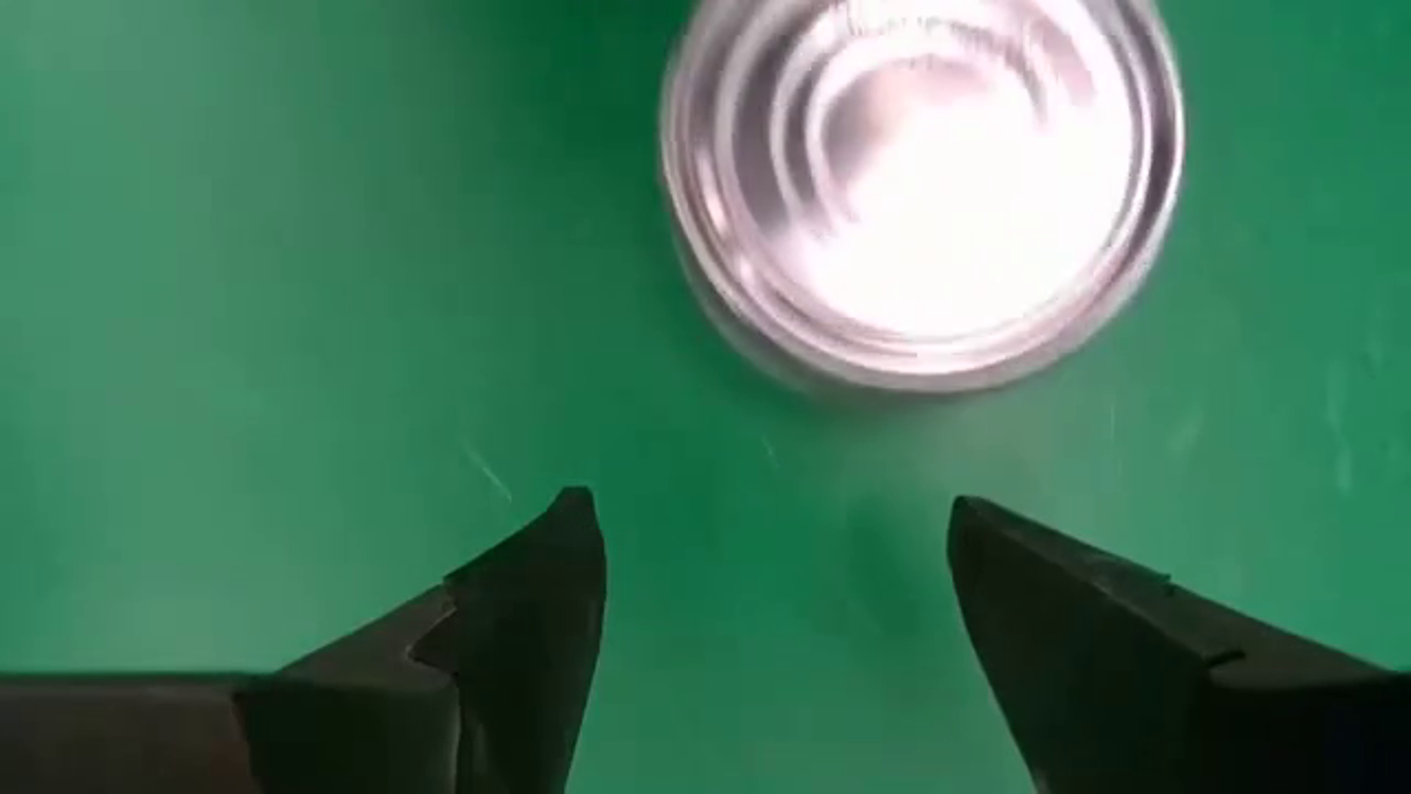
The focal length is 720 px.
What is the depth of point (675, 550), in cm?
14.5
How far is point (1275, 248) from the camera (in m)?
0.139
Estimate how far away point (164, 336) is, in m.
0.154
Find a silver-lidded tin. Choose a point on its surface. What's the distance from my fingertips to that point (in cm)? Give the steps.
Where the fingertips would meet: pixel (785, 522), depth ~ 10.9 cm
Silver-lidded tin: pixel (922, 146), depth ~ 13.4 cm
Forward = object depth - fingertip depth = 13.4 - 10.9 = 2.5 cm
Right of the fingertips ~ 2.8 cm
Down from the fingertips ~ -6.7 cm
Straight-line distance = sqrt(forward**2 + right**2 + down**2) = sqrt(2.5**2 + 2.8**2 + (-6.7)**2) = 7.7 cm
